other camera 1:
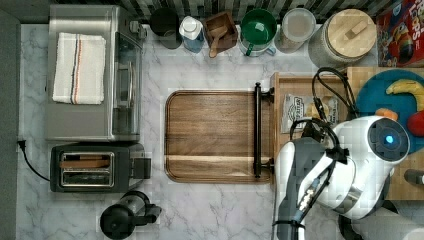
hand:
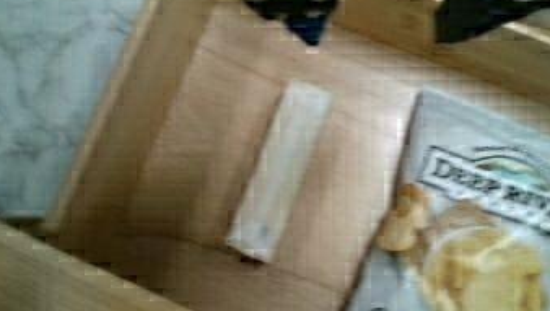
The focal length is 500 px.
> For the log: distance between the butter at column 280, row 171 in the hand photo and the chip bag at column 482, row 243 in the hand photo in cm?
12.8 cm or so.
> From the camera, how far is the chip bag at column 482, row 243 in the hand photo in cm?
Estimated at 29.4 cm.
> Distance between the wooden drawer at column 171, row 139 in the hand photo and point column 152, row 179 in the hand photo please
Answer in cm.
Roughly 3.2 cm in a straight line.
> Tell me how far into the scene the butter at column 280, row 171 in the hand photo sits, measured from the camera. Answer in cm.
About 31.9 cm.
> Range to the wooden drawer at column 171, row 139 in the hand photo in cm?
About 35.9 cm.
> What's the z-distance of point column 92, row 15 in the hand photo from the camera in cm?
Approximately 40.9 cm.
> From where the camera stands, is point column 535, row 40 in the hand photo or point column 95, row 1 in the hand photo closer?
Point column 535, row 40 in the hand photo.
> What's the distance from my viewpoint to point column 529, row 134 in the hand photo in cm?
Maybe 32.1 cm.
